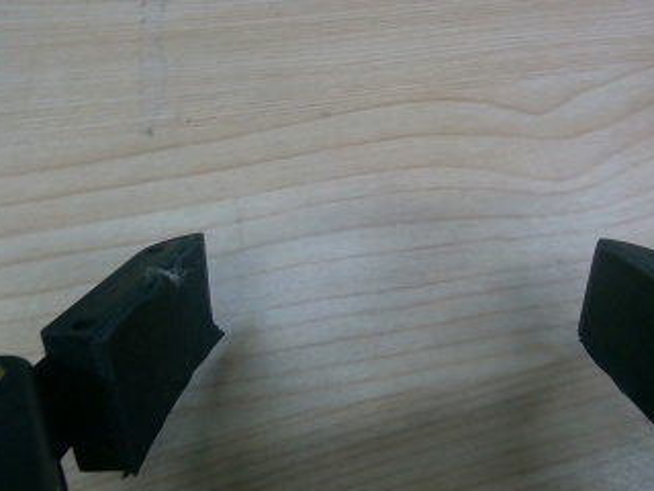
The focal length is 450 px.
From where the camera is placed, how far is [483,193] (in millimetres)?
123

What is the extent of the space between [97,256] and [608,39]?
0.582 feet

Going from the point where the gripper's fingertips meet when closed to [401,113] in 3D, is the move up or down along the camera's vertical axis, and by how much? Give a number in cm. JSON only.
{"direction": "up", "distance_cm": 4.9}

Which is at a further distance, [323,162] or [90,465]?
[323,162]

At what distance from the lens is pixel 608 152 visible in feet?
0.412

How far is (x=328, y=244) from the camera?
0.392 ft

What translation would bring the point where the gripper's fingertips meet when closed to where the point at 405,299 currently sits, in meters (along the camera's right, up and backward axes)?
(0.003, -0.006, 0.002)

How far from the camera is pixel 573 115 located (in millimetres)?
133

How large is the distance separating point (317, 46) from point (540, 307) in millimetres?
113

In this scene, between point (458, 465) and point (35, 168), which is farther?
point (35, 168)

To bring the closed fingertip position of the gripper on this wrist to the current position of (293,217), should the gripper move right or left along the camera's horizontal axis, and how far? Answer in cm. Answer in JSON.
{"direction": "left", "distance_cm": 2.6}

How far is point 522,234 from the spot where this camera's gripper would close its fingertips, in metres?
0.037

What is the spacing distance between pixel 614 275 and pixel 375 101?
9.2cm

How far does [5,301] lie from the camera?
0.120 meters

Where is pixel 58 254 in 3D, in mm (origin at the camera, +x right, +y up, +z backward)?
(-73, -2, -125)

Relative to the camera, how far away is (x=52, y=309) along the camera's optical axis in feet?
0.387

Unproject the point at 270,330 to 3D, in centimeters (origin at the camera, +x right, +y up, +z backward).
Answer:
(-1.4, -2.1, -11.1)

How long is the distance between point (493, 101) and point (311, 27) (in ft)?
0.230

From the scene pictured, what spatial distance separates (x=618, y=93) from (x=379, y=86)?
0.077 metres

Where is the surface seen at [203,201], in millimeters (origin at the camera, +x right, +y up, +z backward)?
(-35, 13, -129)

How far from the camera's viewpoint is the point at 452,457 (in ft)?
0.307

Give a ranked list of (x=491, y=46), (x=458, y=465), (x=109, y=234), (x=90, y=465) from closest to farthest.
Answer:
1. (x=90, y=465)
2. (x=458, y=465)
3. (x=109, y=234)
4. (x=491, y=46)

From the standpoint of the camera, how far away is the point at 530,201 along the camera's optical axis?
0.394 feet

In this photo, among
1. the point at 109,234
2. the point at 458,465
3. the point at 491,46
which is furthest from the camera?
the point at 491,46

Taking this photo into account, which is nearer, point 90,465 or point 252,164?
point 90,465

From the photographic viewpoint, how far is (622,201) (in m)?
0.118
